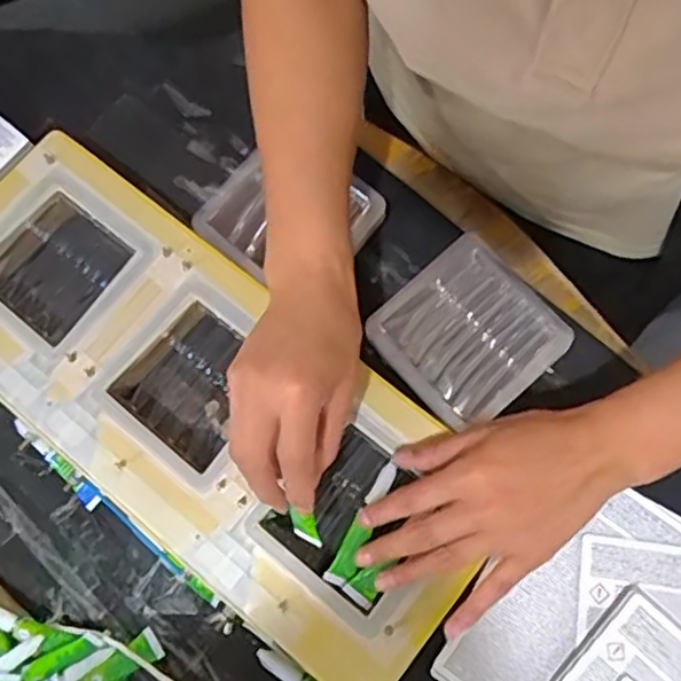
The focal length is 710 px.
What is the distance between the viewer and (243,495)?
17.73 inches

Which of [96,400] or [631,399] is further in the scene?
[96,400]

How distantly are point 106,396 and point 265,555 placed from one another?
0.15 metres

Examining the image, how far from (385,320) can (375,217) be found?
0.08 metres

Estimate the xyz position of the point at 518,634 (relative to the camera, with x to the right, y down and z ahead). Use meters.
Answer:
(0.114, 0.188, 0.454)

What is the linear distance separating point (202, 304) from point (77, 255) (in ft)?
0.34

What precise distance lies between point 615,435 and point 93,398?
325 millimetres

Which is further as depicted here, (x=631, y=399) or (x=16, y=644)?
(x=16, y=644)

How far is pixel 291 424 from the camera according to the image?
367 mm

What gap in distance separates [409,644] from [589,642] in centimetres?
11.5

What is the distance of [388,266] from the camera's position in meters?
0.52

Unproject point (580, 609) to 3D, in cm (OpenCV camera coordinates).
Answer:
(15.3, 17.2, 45.3)

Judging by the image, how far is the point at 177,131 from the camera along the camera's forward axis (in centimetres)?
56.0

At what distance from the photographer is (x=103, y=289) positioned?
505 mm

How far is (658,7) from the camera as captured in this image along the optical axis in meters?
0.26

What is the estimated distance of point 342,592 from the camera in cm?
43.8

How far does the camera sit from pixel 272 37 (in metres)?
0.39

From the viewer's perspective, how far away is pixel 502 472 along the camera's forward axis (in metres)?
0.39

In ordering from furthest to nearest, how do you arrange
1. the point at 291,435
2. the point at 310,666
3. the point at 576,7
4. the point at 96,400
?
the point at 96,400 → the point at 310,666 → the point at 291,435 → the point at 576,7

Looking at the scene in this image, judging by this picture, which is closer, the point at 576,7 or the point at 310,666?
the point at 576,7

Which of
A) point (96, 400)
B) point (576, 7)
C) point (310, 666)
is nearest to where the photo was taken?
point (576, 7)

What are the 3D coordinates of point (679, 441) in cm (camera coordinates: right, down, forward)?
(18.3, 5.5, 38.2)

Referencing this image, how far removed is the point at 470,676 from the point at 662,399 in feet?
0.70
